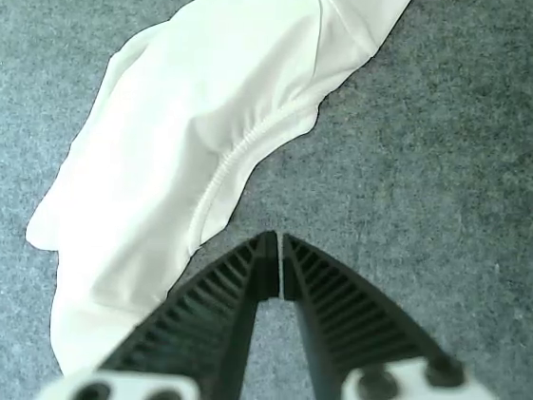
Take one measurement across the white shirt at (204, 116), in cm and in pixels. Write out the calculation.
Actual span ≈ 11.9 cm
Edge pixels: (123, 46), (257, 162)
Span in pixels = √((257 - 123)² + (162 - 46)²) = 177 px
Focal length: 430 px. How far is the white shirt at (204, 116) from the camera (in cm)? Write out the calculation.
Distance from the camera = focal length × actual span / span in pixels = 430 × 11.9 / 177 = 28.9 cm
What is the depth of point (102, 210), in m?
0.271
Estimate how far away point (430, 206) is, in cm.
28.7
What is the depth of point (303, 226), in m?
0.303
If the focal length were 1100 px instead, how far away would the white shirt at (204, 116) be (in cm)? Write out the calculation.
Distance from the camera = focal length × actual span / span in pixels = 1100 × 11.9 / 177 = 74.0 cm
